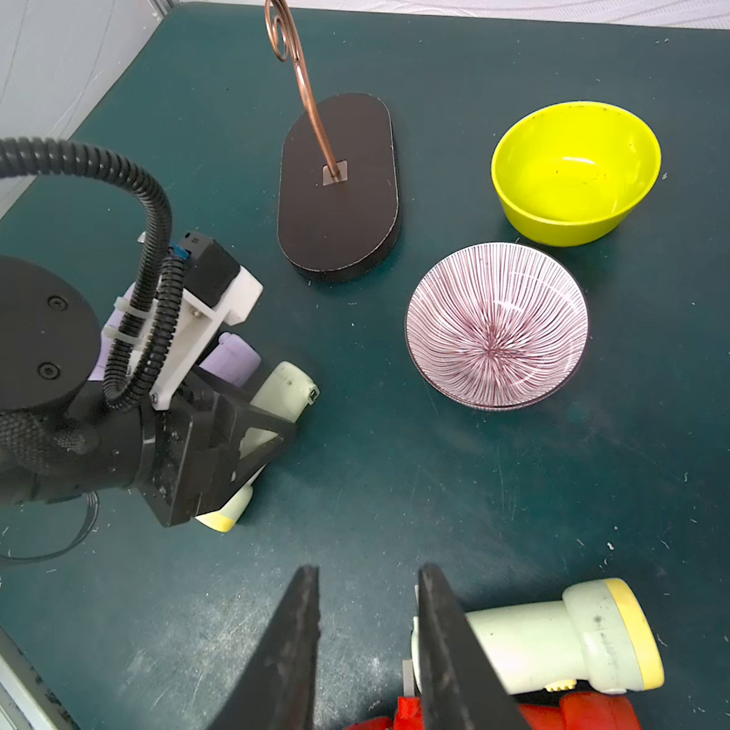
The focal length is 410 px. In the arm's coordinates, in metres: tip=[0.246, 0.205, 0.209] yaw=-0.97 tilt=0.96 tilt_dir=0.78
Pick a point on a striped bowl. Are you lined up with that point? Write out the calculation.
Striped bowl: pixel (498, 317)
Where the gripper would land if it went straight down: (439, 586)
Gap right in the image ≈ 0.060 m
Gap up in the image ≈ 0.170 m
Image right, in the arm's axes = (cos(yaw), sin(yaw)) = (cos(-0.97), sin(-0.97)) = (0.565, -0.825)
Image up, in the arm's axes = (-sin(yaw), cos(yaw)) = (0.825, 0.565)
Move = gap right * image right + gap up * image up = 0.060 * (0.565, -0.825) + 0.170 * (0.825, 0.565) = (0.174, 0.047) m
Goal = tip + move = (0.246, 0.205) + (0.174, 0.047) = (0.420, 0.252) m
Length of the move = sqrt(0.174^2 + 0.047^2) = 0.180 m
Lined up (within 0.02 m)? 0.180 >= 0.02, so no
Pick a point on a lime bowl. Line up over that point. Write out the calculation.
Lime bowl: pixel (579, 156)
Where the gripper would land if it went straight down: (439, 586)
Gap right in the image ≈ 0.145 m
Gap up in the image ≈ 0.308 m
Image right, in the arm's axes = (cos(yaw), sin(yaw)) = (cos(-0.97), sin(-0.97)) = (0.565, -0.825)
Image up, in the arm's axes = (-sin(yaw), cos(yaw)) = (0.825, 0.565)
Move = gap right * image right + gap up * image up = 0.145 * (0.565, -0.825) + 0.308 * (0.825, 0.565) = (0.336, 0.054) m
Goal = tip + move = (0.246, 0.205) + (0.336, 0.054) = (0.582, 0.259) m
Length of the move = sqrt(0.336^2 + 0.054^2) = 0.340 m
Lined up already (within 0.02 m)? 0.340 >= 0.02, so no
